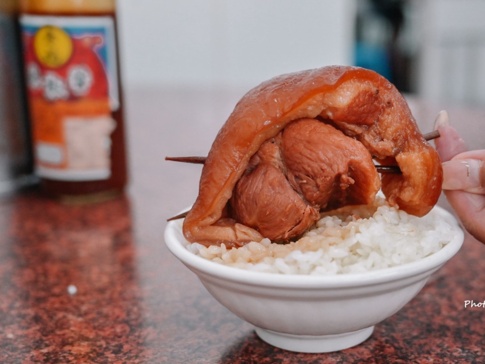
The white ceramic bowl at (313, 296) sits 31 centimetres from the camera.
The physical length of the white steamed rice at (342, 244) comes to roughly 10 centimetres.
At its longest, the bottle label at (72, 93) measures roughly 10 centimetres.
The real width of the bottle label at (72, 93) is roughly 5 centimetres.
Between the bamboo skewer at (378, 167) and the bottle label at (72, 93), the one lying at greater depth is the bottle label.
